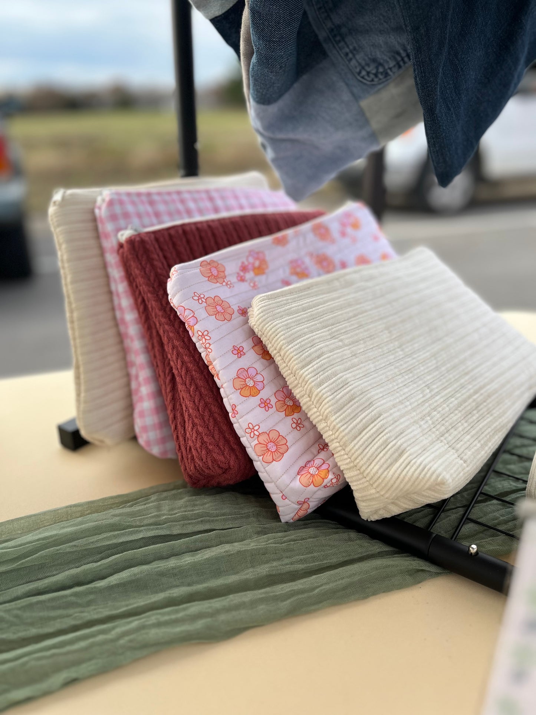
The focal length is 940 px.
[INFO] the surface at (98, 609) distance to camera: 0.470 m
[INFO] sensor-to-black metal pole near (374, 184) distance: 0.901 m
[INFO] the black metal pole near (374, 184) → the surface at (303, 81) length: 0.317 m
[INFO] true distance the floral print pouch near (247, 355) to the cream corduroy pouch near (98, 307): 0.113 m
